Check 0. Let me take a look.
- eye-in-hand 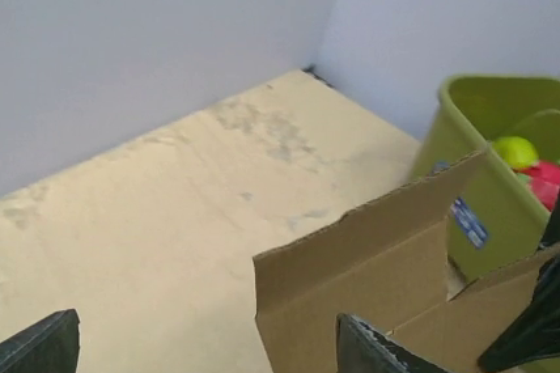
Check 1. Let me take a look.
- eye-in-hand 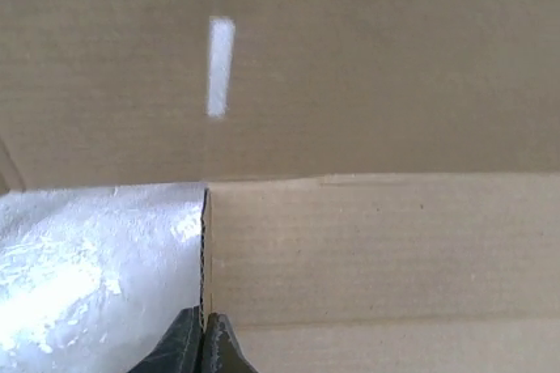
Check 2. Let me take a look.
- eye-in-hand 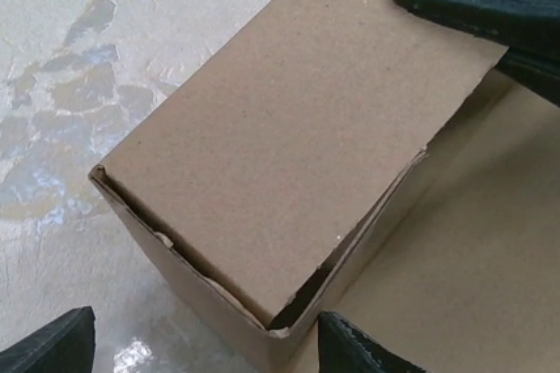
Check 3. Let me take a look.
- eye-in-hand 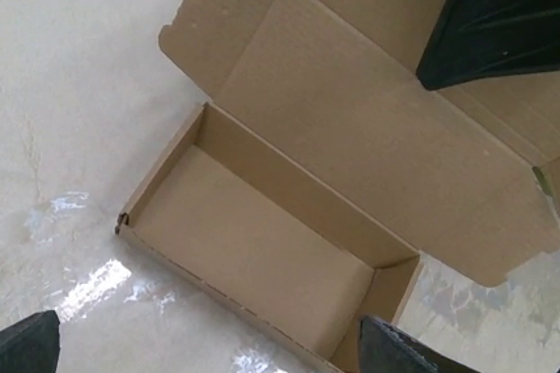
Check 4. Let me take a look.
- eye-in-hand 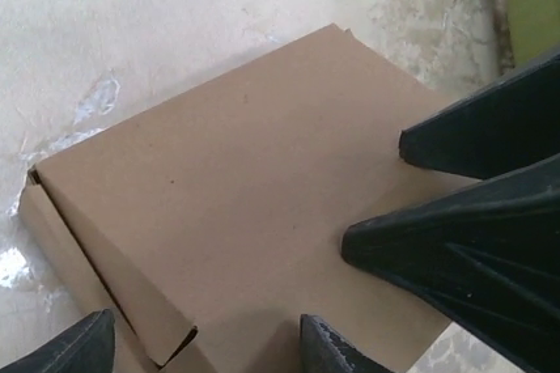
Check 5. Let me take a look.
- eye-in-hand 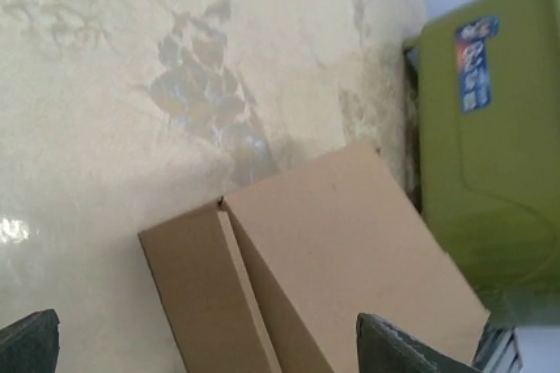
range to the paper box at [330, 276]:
23.5 cm
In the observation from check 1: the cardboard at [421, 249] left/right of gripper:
right
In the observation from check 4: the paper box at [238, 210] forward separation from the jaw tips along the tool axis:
4.4 cm
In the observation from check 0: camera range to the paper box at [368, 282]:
20.5 cm
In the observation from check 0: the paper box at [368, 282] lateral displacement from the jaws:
right 6.3 cm
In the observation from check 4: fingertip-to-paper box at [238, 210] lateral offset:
right 1.0 cm
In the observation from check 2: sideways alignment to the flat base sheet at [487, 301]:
right 11.1 cm
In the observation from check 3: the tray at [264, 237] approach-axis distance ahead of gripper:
16.9 cm
